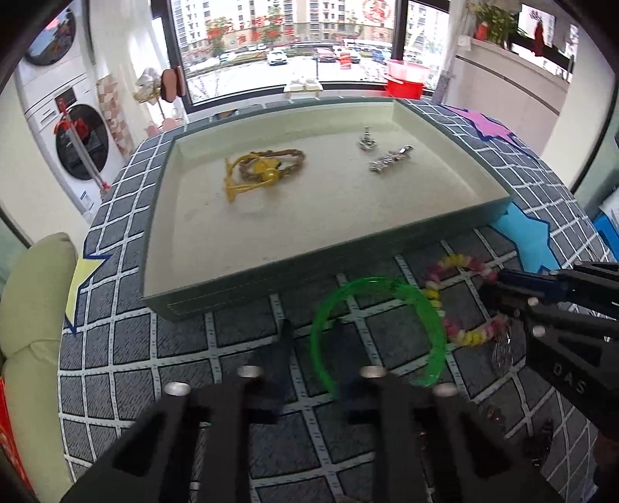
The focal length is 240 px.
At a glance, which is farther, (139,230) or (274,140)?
(274,140)

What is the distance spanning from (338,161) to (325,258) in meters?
0.13

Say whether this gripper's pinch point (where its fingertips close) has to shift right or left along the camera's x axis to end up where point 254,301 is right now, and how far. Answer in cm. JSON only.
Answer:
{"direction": "left", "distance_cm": 3.4}

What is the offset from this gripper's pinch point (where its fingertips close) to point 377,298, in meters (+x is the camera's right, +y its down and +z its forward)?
(0.039, -0.015, 0.007)

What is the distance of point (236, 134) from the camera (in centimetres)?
22.9

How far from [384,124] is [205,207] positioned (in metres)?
0.24

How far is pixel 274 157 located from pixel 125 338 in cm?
20.4

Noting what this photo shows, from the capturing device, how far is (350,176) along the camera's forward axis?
0.20 meters

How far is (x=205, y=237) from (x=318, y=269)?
9.2 cm

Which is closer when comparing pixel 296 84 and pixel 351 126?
pixel 351 126

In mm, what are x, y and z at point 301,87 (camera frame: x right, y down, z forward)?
(-72, -1256, 1355)

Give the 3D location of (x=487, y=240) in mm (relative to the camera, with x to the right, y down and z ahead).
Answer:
(148, -20, 161)

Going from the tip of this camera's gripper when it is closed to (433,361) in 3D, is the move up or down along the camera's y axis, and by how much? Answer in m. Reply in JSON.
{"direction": "down", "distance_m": 0.019}

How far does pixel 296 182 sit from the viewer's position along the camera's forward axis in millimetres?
192

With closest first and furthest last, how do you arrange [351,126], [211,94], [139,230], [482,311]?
1. [482,311]
2. [139,230]
3. [351,126]
4. [211,94]

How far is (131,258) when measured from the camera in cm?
15.9

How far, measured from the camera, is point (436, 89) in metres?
1.40

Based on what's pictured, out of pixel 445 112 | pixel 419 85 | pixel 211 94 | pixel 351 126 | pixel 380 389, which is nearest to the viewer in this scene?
pixel 380 389

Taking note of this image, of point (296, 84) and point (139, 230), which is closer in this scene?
point (139, 230)

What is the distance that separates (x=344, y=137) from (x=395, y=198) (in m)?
0.11

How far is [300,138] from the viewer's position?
0.773ft

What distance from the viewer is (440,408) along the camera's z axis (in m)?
0.05

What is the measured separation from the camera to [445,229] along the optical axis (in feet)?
0.48

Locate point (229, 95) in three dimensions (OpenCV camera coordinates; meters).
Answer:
(-0.639, -1.317, 1.435)

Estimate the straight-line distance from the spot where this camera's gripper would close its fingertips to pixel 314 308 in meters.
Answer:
0.01

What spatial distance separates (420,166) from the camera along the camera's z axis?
21.0 centimetres

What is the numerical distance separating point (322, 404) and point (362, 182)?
168 mm
